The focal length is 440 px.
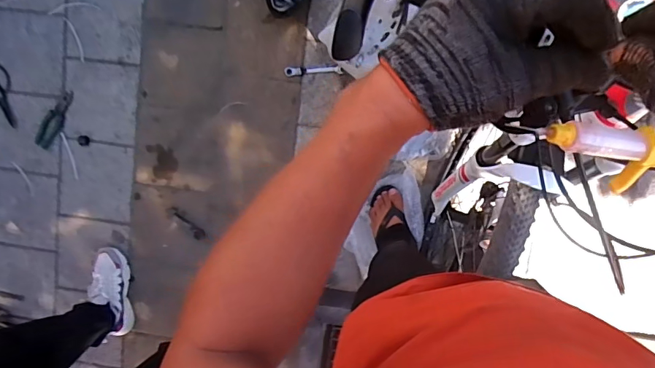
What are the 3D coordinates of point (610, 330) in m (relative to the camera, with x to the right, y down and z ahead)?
(0.238, 0.123, 0.350)

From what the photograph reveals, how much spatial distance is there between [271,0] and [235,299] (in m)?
1.123

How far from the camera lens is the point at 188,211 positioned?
1.434 meters

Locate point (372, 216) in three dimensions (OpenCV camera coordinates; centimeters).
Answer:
(13.8, 10.1, 131.4)

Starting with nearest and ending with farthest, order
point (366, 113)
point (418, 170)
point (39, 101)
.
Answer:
point (366, 113) < point (418, 170) < point (39, 101)

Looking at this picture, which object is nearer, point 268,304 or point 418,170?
point 268,304

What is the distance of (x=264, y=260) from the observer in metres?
0.307

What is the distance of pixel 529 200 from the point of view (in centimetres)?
66.5

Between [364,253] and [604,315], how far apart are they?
2.652 feet

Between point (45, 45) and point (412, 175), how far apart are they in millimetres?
1227

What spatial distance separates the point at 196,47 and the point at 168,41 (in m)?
0.098

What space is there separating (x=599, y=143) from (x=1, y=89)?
177.0cm

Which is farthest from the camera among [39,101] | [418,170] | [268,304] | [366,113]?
[39,101]

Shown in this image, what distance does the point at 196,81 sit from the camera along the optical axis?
1.386m

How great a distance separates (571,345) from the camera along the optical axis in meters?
0.308

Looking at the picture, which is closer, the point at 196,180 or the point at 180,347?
the point at 180,347

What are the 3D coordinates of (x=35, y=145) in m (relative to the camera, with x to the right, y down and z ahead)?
(-0.938, -0.120, 1.488)

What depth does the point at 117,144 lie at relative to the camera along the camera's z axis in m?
1.457

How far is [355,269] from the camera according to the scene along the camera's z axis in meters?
1.352

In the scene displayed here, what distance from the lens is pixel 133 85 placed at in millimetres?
1456

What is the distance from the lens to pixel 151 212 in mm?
1442

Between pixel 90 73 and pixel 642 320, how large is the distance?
6.256 feet

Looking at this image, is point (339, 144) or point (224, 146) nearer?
point (339, 144)
